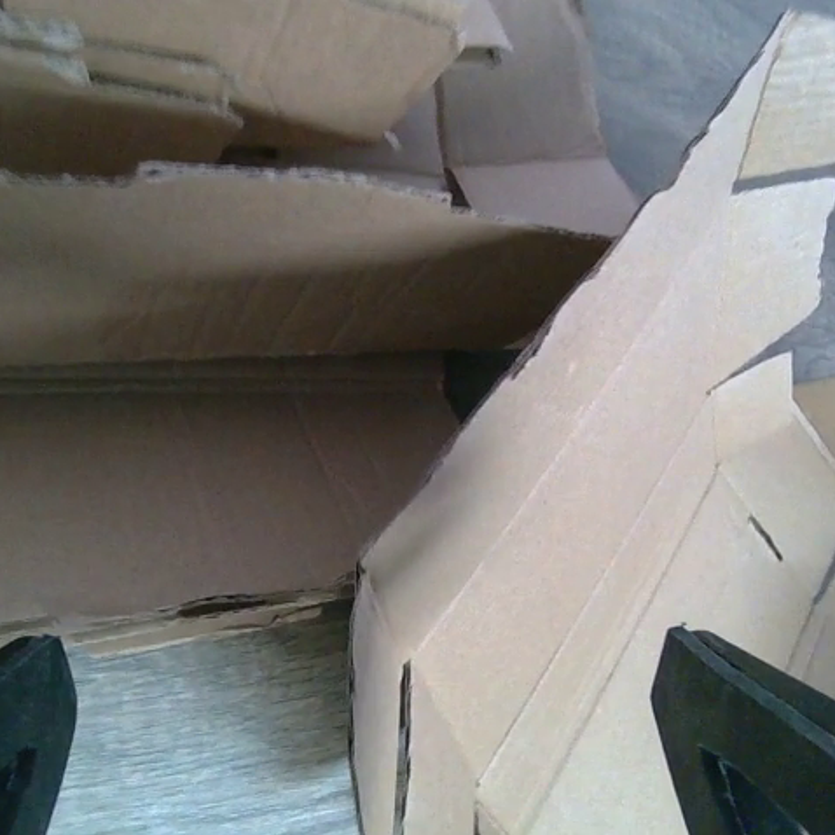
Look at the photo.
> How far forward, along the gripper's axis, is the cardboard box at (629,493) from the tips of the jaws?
123 millimetres
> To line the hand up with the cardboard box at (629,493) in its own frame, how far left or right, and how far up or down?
right by 88 millimetres, then down by 44 millimetres
